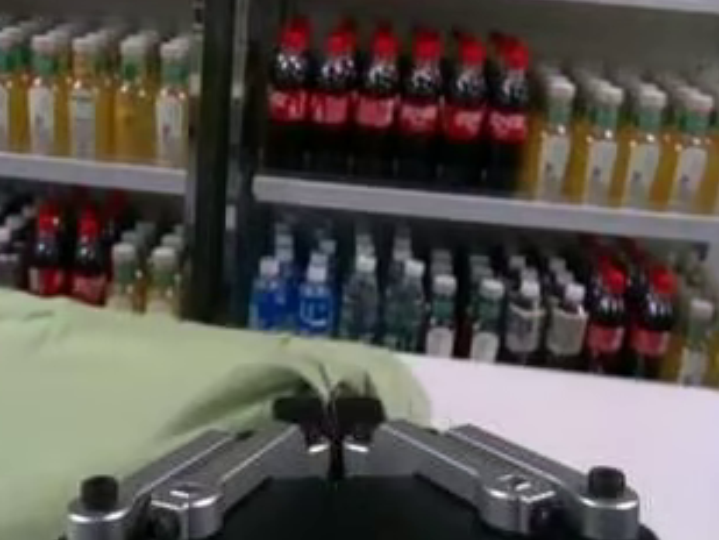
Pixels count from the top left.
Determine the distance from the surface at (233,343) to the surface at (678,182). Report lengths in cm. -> 94.4
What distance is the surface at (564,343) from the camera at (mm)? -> 1314
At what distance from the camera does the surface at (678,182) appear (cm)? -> 125.2
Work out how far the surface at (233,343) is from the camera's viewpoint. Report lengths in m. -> 0.541
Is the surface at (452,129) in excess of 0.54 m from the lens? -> yes
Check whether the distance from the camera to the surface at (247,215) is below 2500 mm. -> yes
